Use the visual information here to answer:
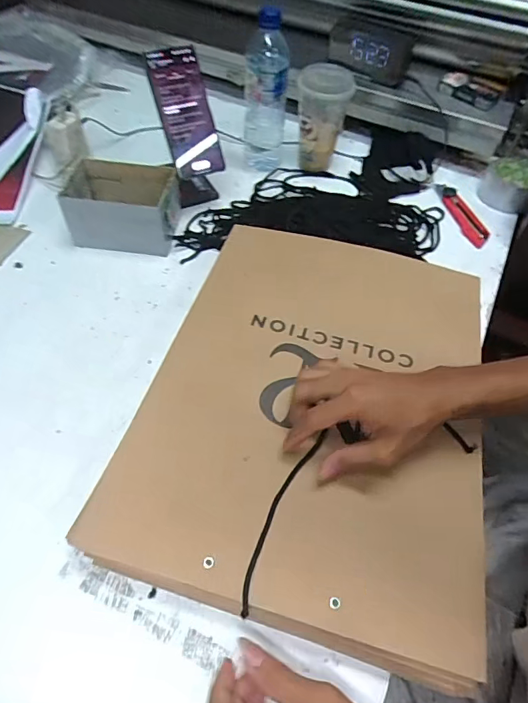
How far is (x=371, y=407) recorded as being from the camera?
361 millimetres

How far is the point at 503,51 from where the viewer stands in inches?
29.26

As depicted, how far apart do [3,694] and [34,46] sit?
1184 mm

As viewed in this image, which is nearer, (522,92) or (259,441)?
(259,441)

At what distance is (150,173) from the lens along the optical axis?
64.6 cm

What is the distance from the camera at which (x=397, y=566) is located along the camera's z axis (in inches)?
14.15

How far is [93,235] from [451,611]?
1.946 feet

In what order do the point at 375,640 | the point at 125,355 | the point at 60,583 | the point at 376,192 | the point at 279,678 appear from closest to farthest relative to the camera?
the point at 279,678
the point at 375,640
the point at 60,583
the point at 125,355
the point at 376,192

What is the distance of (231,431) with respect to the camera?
0.43 metres

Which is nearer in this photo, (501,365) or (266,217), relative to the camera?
(501,365)

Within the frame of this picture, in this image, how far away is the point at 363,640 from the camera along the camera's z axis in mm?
332

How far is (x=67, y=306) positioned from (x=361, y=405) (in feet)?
1.33

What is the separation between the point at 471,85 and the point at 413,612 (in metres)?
0.84

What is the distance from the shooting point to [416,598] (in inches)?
13.64

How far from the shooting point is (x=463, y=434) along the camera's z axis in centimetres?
44.0

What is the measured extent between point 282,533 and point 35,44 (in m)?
1.16

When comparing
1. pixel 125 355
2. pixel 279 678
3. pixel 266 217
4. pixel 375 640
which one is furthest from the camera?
pixel 266 217

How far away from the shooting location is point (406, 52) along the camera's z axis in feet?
2.57

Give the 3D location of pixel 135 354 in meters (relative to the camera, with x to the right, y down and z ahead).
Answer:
(-0.156, 0.004, 0.535)

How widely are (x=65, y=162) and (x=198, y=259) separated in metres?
0.27

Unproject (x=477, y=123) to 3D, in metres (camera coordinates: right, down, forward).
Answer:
(0.367, -0.392, 0.757)

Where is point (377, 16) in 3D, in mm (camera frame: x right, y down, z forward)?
(204, -606, 796)

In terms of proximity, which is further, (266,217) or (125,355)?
(266,217)
